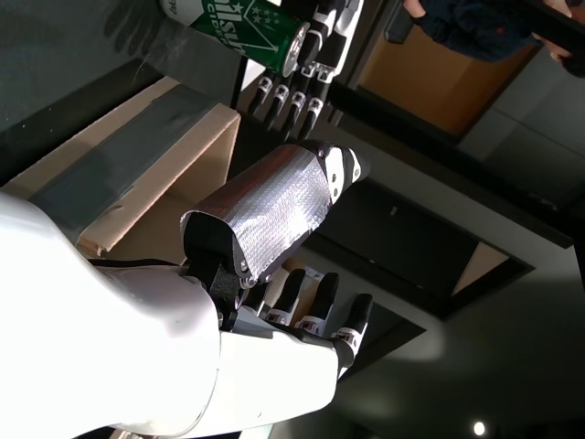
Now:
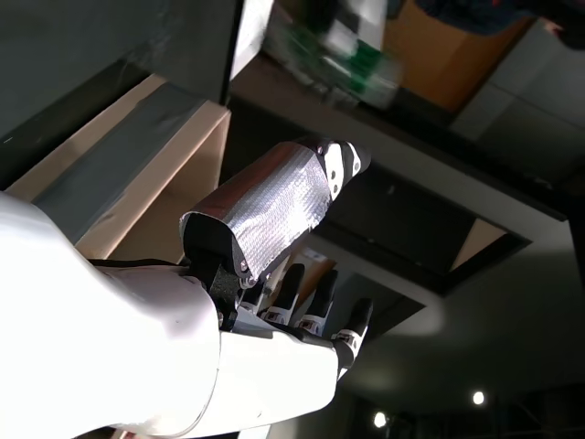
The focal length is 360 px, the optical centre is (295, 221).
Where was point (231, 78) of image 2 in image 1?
[242, 88]
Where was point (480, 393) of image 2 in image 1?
[481, 424]
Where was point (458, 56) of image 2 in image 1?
[463, 82]
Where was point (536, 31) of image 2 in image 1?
[539, 60]
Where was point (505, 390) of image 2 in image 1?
[506, 421]
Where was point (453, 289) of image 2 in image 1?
[455, 313]
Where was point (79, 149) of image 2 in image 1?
[92, 141]
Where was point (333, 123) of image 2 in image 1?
[338, 143]
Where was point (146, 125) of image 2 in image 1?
[158, 123]
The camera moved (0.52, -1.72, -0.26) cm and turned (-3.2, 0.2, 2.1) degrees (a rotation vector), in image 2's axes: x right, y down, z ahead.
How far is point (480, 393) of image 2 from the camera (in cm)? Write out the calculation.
Match in image 1: (481, 424)
Lens distortion: small
Without the rotation = (481, 424) rotated by (3.2, -0.2, -2.1) degrees = (481, 391)
Disparity in y = 391 - 393 = -2 px, too small to triangulate
Depth by eye: about 325.9 cm
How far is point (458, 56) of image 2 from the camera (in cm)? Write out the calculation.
Match in image 1: (463, 82)
Lens distortion: small
Without the rotation = (463, 82) rotated by (3.2, -0.2, -2.1) degrees = (460, 52)
Disparity in y = 52 - 56 = -4 px, too small to triangulate
Depth by eye: about 193.5 cm
